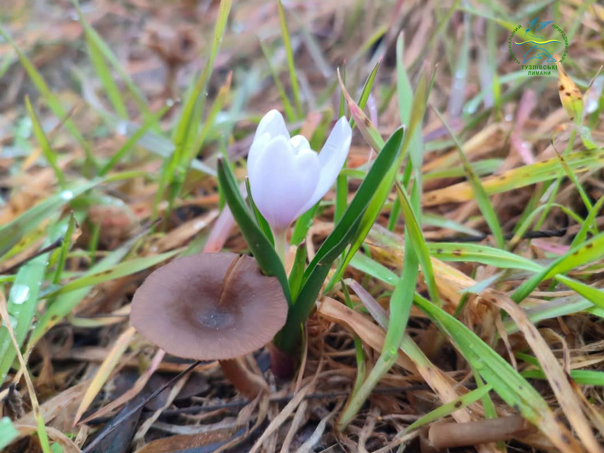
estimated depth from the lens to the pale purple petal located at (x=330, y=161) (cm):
15.5
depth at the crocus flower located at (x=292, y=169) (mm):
146
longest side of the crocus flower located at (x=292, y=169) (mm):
26
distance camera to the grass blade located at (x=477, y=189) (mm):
201
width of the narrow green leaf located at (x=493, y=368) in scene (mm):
6
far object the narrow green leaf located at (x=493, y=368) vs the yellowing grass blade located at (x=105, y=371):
yellowing grass blade
